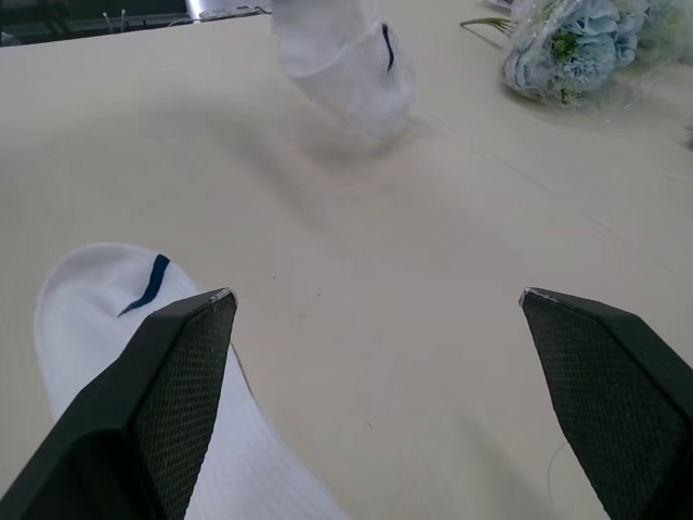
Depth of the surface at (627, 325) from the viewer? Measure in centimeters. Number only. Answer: 7.4
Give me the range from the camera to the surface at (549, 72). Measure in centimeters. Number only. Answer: 40.5
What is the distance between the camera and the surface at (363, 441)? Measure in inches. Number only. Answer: 7.0
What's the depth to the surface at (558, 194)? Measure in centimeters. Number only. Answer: 32.1
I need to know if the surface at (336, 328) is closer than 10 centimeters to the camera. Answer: No
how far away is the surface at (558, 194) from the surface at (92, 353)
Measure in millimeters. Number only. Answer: 323
